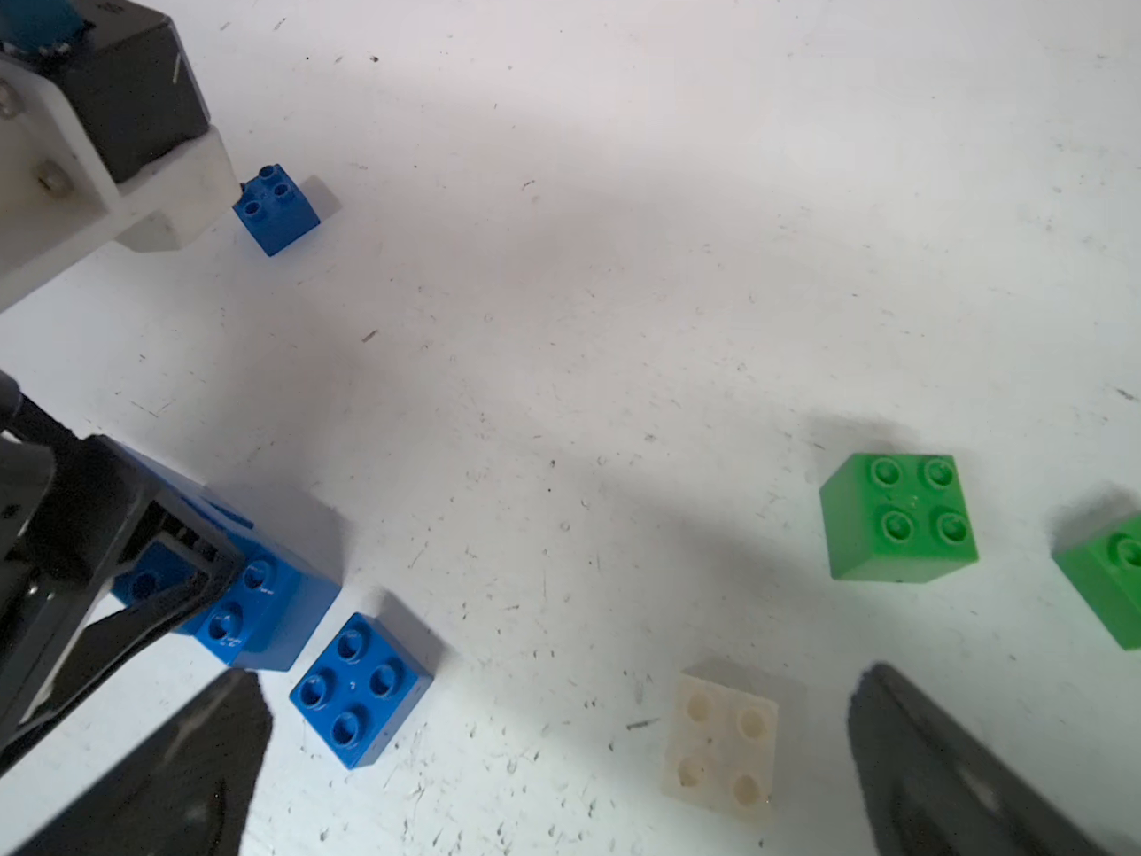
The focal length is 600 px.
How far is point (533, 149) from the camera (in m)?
0.33
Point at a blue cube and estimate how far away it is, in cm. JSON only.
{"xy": [360, 688], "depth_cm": 19.6}
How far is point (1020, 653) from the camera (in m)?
0.20
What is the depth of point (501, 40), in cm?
37.6
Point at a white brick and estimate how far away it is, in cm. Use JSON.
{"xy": [724, 736], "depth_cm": 18.0}
